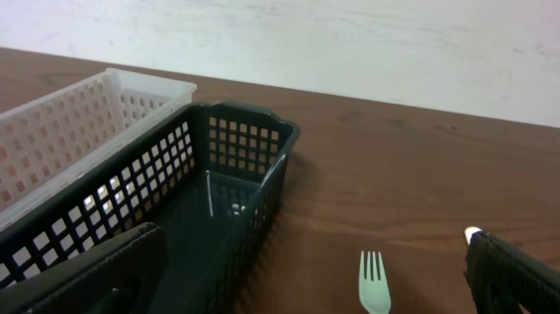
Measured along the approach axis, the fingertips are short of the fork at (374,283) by 12.7 centimetres.
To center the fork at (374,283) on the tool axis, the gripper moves 5.2 centimetres to the right and 16.0 centimetres down.
